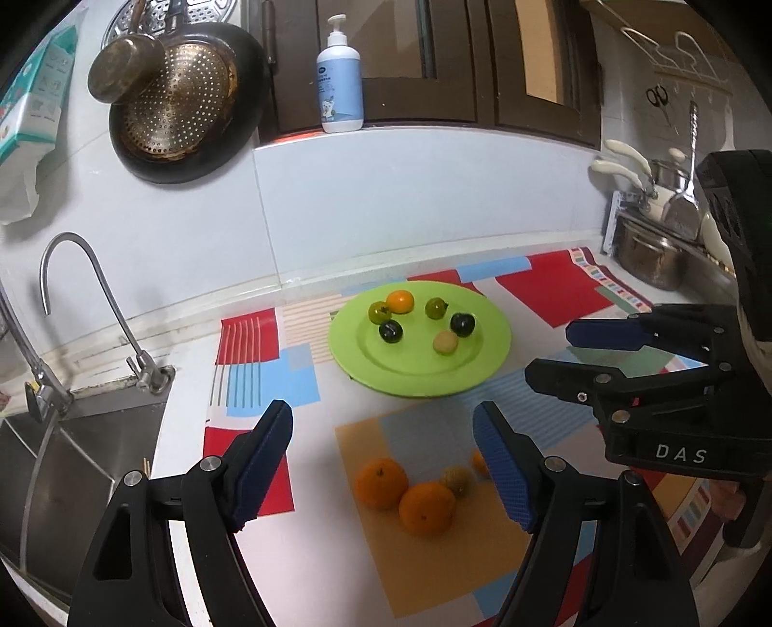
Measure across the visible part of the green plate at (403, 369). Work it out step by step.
Actual size ≈ 21.4 cm
Edge pixels: (328, 339), (510, 339)
Size in pixels = 510 - 328 = 182 px
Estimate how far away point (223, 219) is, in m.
0.34
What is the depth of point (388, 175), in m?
0.38
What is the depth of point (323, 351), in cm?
35.9
